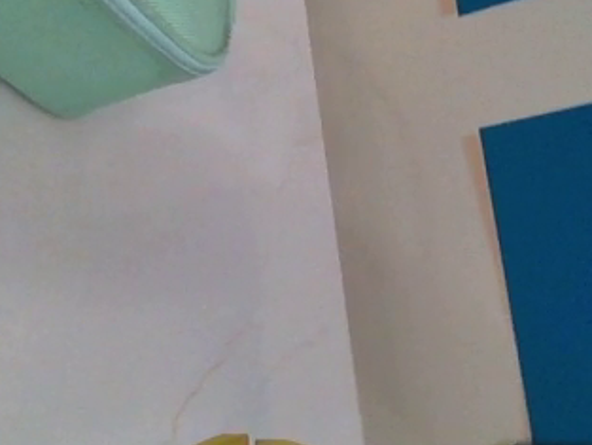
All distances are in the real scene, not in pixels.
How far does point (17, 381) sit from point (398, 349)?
0.447m

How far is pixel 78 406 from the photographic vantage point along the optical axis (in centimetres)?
33.9

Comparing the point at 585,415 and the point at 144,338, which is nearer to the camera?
the point at 144,338

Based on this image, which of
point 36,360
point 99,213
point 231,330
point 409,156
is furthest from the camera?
point 409,156

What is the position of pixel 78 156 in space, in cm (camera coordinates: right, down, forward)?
(-11.0, -3.3, 36.9)

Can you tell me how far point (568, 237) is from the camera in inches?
25.72

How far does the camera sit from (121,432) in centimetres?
36.4

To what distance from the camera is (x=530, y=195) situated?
0.669 m

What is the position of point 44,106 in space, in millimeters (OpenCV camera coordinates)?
(-119, -55, 344)

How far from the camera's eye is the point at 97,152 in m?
0.384

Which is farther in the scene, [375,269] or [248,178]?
[375,269]

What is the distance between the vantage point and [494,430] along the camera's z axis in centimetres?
66.2

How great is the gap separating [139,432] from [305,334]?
8.54 inches

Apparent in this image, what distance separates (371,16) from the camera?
2.441 ft

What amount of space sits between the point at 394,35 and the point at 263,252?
309mm

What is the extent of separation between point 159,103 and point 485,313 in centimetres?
37.0

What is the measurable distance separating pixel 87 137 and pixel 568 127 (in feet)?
1.467

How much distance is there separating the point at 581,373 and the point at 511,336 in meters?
0.063

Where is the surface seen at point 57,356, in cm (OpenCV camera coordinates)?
(-10.9, 6.1, 33.3)

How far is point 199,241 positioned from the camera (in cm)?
46.1

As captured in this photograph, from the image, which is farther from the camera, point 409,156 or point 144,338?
point 409,156

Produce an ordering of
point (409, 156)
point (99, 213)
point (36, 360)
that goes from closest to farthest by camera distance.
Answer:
1. point (36, 360)
2. point (99, 213)
3. point (409, 156)

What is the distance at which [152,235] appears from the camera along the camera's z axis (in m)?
0.416
